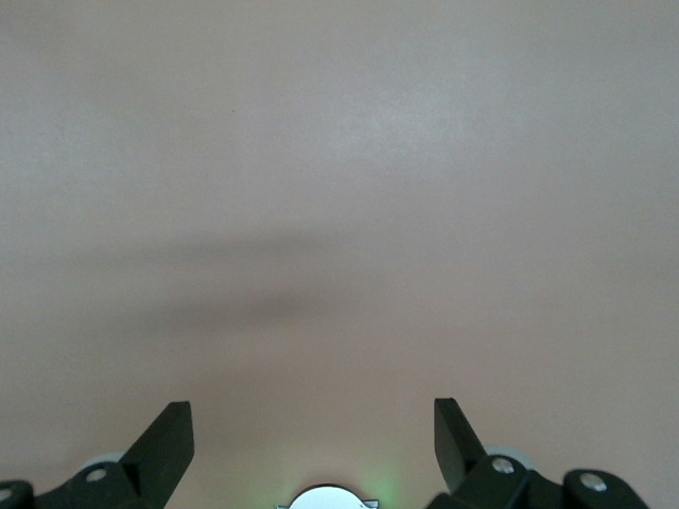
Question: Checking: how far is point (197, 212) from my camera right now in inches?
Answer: Approximately 24.6 inches

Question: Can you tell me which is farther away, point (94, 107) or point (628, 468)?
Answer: Point (628, 468)

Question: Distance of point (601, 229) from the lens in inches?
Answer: Approximately 25.1 inches

